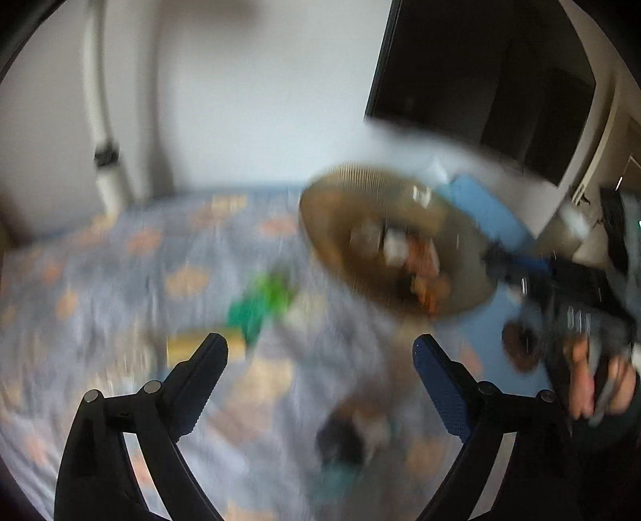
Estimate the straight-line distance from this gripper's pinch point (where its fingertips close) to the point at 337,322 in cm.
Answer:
13.1

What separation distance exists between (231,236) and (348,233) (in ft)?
0.537

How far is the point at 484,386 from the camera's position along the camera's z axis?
0.204 feet

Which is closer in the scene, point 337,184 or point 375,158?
point 337,184

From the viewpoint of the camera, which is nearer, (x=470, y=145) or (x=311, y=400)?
(x=311, y=400)

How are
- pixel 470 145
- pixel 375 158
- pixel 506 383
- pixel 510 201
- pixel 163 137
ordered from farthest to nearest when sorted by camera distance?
pixel 510 201 > pixel 375 158 > pixel 470 145 > pixel 163 137 > pixel 506 383

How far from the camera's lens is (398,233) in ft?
1.112

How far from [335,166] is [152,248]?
0.331 m

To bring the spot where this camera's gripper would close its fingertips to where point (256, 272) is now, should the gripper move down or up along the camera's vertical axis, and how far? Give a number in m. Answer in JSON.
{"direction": "up", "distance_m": 0.029}

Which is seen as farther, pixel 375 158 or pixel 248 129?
pixel 375 158

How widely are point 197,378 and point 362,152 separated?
0.442 metres

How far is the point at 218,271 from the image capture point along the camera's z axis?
0.276 metres

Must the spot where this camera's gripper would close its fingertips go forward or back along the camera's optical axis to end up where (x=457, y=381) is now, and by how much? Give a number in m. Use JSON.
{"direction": "back", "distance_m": 0.063}

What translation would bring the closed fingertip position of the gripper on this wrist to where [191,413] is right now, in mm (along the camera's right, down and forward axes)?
(-44, 16, -64)

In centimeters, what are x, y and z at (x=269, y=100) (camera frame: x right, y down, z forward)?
(-7.0, -24.3, 29.5)

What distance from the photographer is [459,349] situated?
255 millimetres

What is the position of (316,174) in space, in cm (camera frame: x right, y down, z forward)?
(-0.2, -16.8, 42.5)

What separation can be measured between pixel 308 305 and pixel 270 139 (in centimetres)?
26.4

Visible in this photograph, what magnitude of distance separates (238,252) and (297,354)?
0.148 metres

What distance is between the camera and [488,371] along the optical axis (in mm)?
238

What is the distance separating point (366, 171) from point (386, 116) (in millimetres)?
102

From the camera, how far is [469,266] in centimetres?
29.5

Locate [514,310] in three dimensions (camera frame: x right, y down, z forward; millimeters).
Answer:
(331, 72, 313)

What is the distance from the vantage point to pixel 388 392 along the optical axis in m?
0.212

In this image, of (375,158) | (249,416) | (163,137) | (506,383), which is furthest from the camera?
(375,158)

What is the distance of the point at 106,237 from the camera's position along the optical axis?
0.801ft

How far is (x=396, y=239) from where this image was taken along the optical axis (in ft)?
1.059
